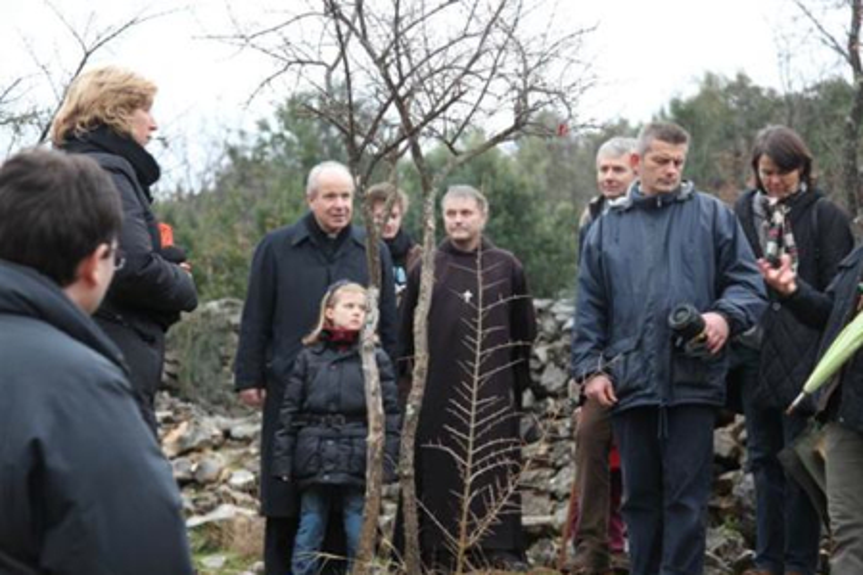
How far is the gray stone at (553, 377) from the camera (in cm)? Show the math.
Endpoints: (541, 372), (565, 386)
Actual span ≈ 21.1 cm
Apparent span = √((565 - 541)² + (386 - 372)²) = 28 px
Focal length ≈ 1490 px
Depth = focal length · actual span / apparent span = 1490 · 21.1 / 28 = 1122.8 cm
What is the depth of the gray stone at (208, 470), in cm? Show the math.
Endpoints: (194, 469), (224, 469)
Actual span ≈ 23.4 cm
Apparent span = 224 - 194 = 30 px
Depth = focal length · actual span / apparent span = 1490 · 23.4 / 30 = 1162.2 cm
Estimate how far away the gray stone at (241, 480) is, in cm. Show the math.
Endpoints: (227, 479), (256, 479)
Actual span ≈ 22.6 cm
Apparent span = 256 - 227 = 29 px
Depth = focal length · actual span / apparent span = 1490 · 22.6 / 29 = 1161.2 cm
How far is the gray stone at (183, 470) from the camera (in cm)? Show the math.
Endpoints: (182, 457), (182, 484)
Actual span ≈ 21.9 cm
Apparent span = 484 - 457 = 27 px
Depth = focal length · actual span / apparent span = 1490 · 21.9 / 27 = 1208.6 cm
